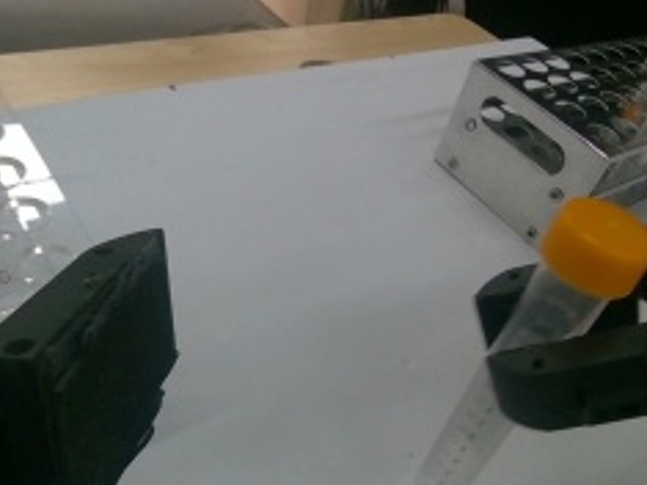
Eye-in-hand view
Input: To grasp the orange cap at (598, 246), what opening width is needed? Measure in inches.
Output: 0.8 in.
Input: Guess how far the orange cap at (598, 246) is from the lens. Measure in inches.
Output: 4.5 in.
